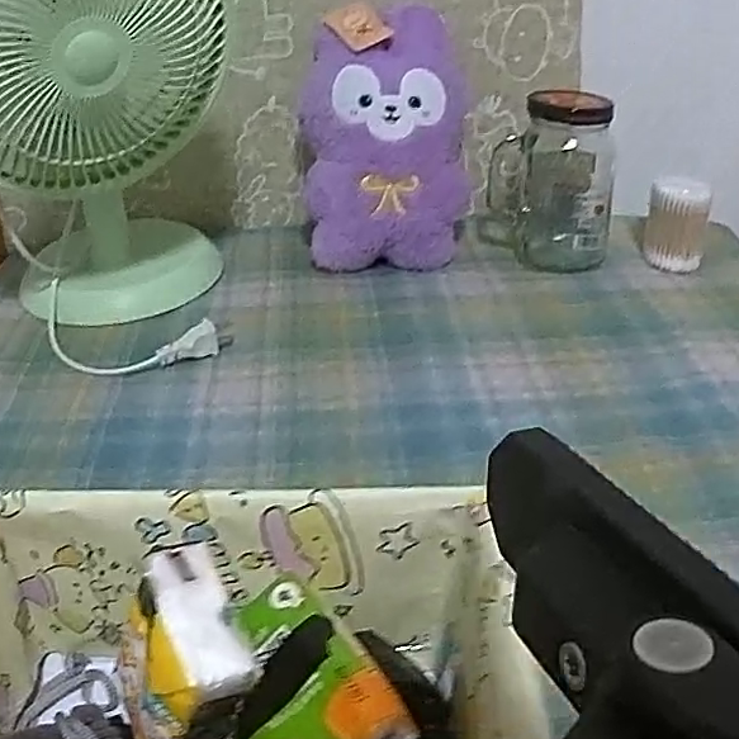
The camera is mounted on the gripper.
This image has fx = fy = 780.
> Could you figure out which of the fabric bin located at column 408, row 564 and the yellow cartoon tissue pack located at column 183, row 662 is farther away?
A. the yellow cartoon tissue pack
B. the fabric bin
B
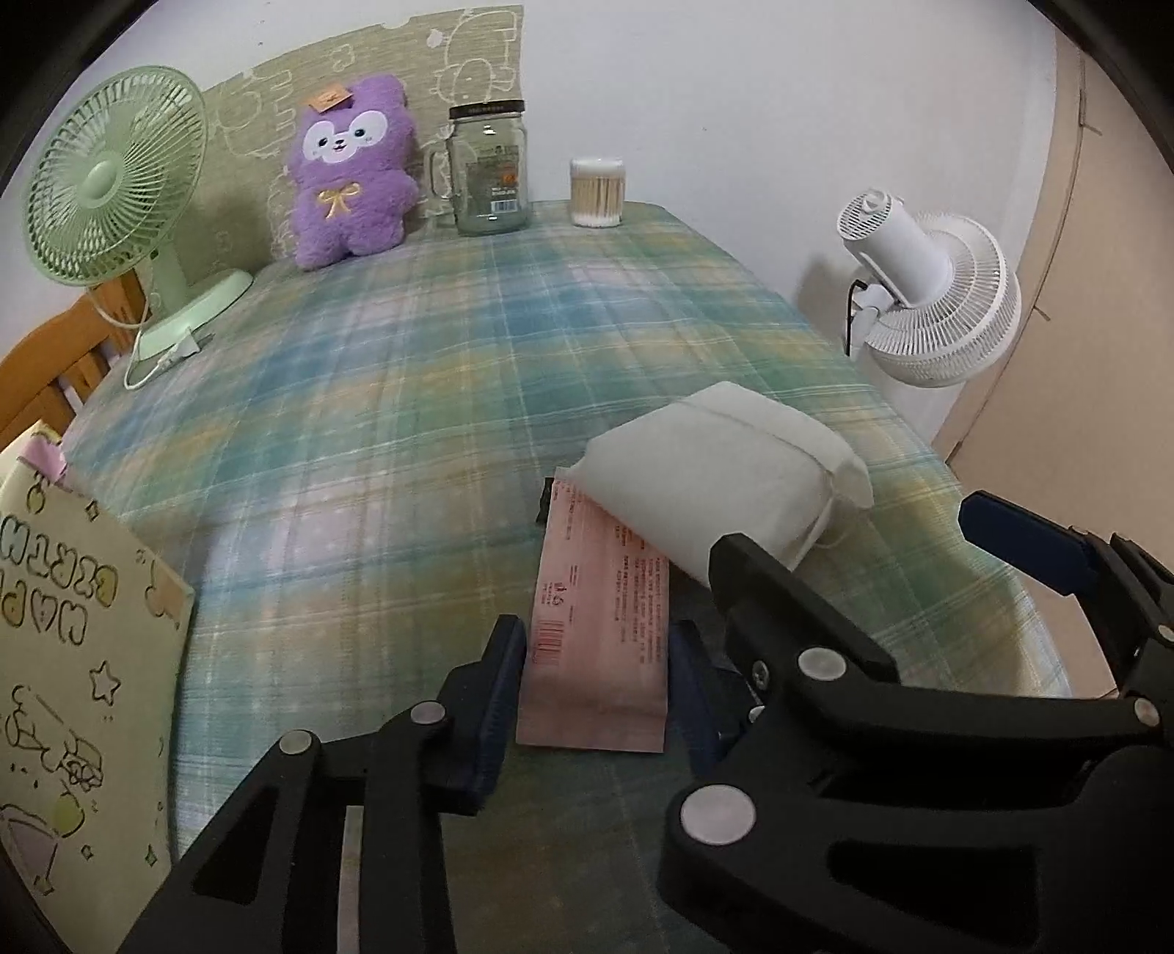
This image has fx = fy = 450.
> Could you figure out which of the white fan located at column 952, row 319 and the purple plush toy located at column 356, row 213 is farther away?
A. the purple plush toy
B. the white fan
B
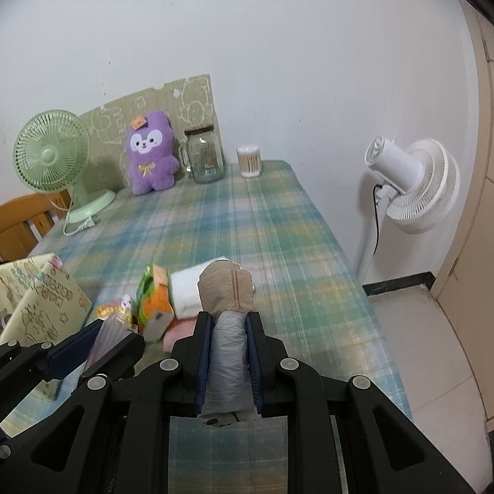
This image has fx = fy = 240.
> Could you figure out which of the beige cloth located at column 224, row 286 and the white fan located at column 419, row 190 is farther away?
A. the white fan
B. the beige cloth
A
